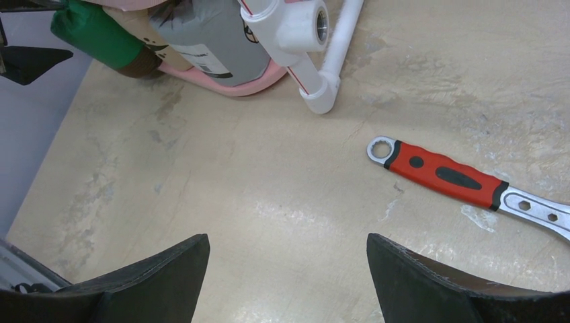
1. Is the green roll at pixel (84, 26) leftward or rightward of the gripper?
Left.
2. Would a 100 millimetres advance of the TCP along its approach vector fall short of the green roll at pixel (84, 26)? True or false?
True.
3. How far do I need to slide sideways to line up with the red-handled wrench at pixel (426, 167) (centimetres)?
14.1 centimetres to the right.
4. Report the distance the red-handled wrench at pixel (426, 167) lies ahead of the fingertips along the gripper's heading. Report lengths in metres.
0.129 metres.
